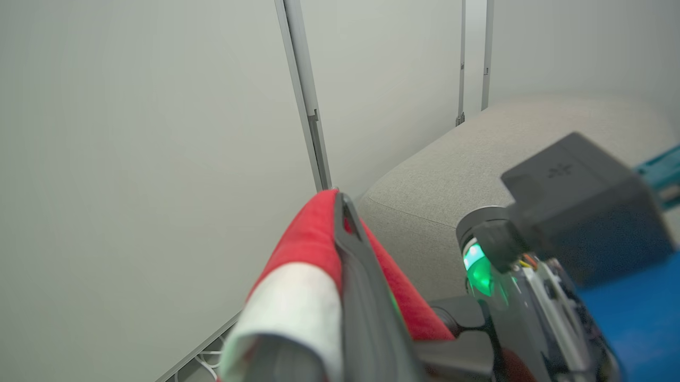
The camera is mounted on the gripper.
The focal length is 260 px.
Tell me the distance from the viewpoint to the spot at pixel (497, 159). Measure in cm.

55.4 cm or so.

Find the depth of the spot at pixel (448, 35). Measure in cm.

The camera is 123.7 cm from the spot at pixel (448, 35).

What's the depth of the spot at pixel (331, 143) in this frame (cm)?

Its depth is about 81.6 cm.

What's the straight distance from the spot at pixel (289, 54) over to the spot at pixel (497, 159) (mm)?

My estimate is 548 mm.

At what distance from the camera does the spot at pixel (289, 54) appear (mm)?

647 mm or so.

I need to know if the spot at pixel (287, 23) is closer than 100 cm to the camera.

Yes.

